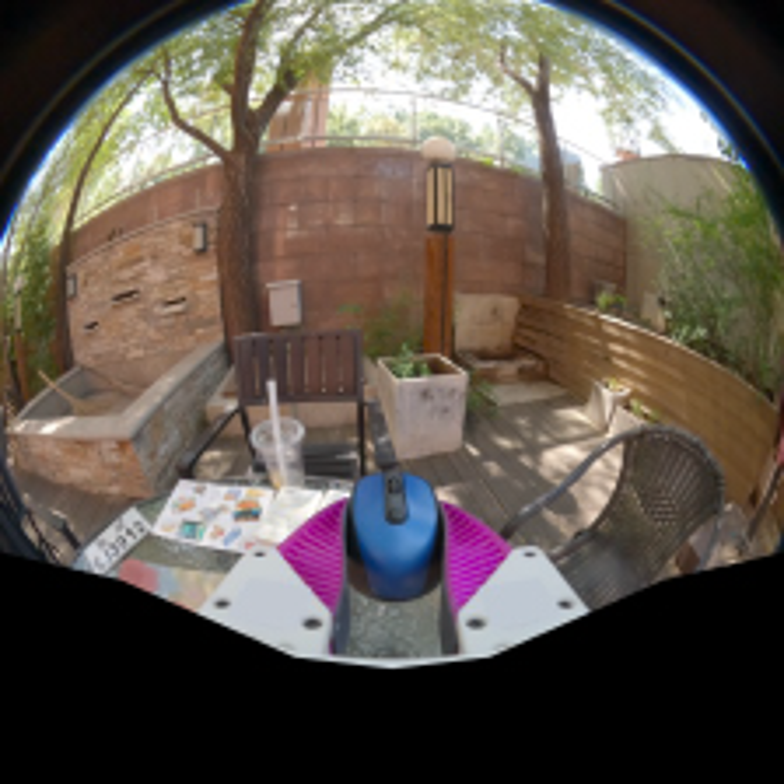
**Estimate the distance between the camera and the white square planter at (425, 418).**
Estimated at 67.3 in.

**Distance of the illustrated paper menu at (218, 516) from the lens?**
Approximately 16.3 in.

